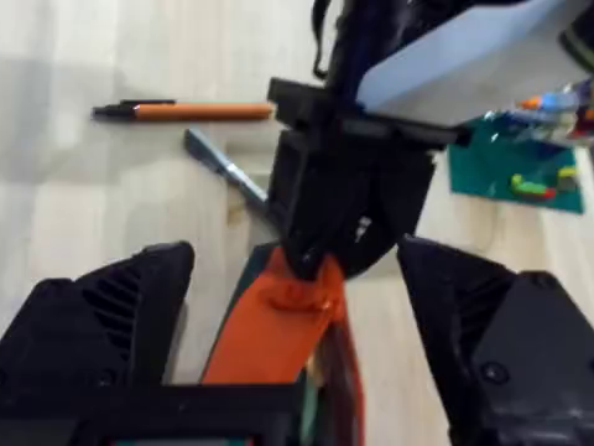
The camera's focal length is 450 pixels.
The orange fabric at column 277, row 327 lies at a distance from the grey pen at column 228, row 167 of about 15.1 centimeters.
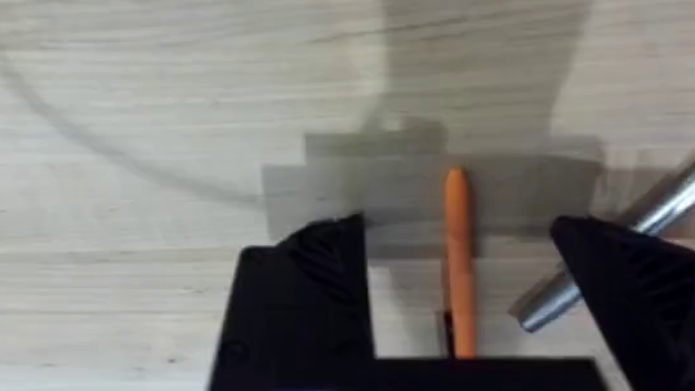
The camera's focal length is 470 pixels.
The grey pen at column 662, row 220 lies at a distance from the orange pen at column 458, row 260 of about 8.6 centimeters.
